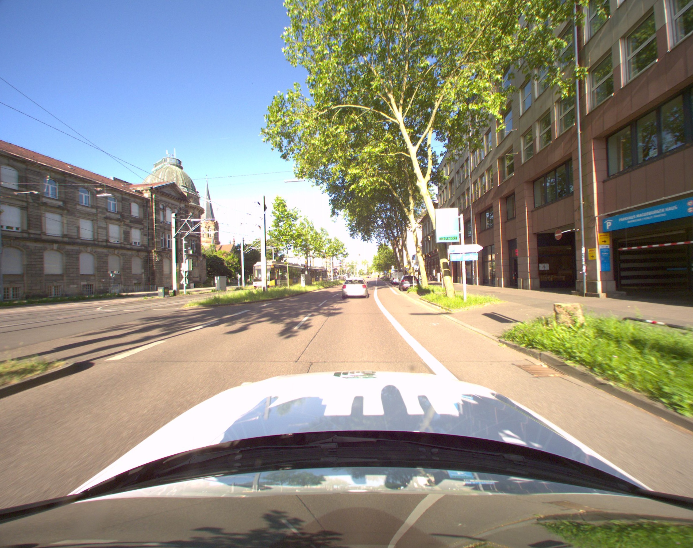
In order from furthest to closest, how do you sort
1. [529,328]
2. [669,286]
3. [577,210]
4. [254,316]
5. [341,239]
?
[341,239] → [669,286] → [577,210] → [254,316] → [529,328]

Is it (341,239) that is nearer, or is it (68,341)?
(68,341)

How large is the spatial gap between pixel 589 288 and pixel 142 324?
18806 millimetres

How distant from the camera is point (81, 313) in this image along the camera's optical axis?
11.6 meters

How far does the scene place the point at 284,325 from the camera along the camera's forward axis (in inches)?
311

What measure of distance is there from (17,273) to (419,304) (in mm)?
42341

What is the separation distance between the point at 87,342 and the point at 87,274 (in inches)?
1596

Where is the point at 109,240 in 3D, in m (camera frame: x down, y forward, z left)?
(-4.54, 37.69, 35.15)

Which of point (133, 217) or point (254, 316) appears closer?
point (254, 316)

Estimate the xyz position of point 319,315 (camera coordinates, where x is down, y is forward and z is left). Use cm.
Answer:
(163, 998, 123)

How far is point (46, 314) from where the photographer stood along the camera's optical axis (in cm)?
1161

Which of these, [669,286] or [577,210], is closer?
[577,210]

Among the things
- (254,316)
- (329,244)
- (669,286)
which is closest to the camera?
(254,316)

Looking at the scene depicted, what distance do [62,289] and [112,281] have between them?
237 inches

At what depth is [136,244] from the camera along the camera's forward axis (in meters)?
42.0

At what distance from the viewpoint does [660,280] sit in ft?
51.1

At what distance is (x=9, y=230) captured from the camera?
27543 mm

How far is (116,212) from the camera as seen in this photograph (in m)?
38.7

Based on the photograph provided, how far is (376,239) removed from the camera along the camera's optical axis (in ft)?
174

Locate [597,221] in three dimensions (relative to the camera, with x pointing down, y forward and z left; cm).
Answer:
(-231, 1193, -1135)

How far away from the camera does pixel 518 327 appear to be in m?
5.54

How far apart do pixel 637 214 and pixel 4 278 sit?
4365cm

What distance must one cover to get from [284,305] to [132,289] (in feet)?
135
